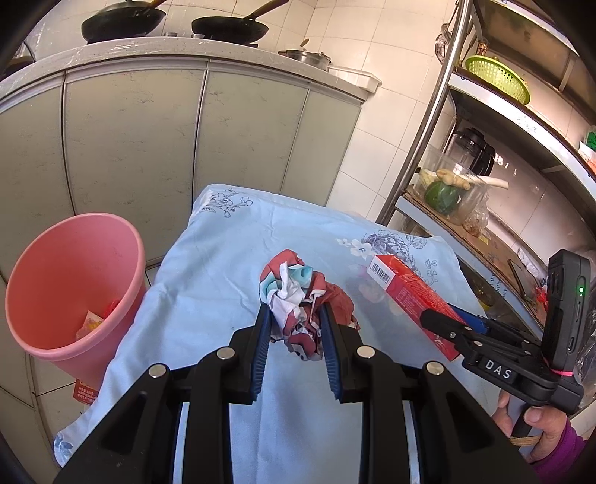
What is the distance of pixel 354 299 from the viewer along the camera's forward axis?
0.899 feet

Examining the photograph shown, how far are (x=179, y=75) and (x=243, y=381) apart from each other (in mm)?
659

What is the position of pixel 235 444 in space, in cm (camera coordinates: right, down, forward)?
(-4.5, 14.2, 12.1)

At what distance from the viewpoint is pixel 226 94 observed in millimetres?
525

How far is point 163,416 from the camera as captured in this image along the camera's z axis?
0.156ft

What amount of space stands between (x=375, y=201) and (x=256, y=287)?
97.9 centimetres

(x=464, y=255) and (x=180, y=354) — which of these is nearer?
(x=180, y=354)

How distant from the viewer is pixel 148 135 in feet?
1.496

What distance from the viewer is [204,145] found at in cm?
59.8

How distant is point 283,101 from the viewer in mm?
667

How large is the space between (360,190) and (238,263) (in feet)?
3.252

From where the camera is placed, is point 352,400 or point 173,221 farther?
point 173,221

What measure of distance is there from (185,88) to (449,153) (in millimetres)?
875

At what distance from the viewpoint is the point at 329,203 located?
1281 millimetres

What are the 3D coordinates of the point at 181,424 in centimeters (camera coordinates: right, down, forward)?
(-7.1, 10.6, 9.9)

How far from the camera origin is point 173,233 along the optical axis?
2.373ft

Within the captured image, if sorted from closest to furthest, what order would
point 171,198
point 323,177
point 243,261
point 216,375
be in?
point 216,375 < point 243,261 < point 171,198 < point 323,177

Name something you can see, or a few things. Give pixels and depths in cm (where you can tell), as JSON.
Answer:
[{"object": "blue floral cloth", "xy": [216, 260], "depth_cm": 25.8}, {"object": "pink bin", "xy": [75, 283]}, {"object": "metal rack", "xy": [462, 232], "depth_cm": 49.7}, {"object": "green basket", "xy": [497, 78]}, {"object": "box", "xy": [413, 294], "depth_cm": 19.7}]
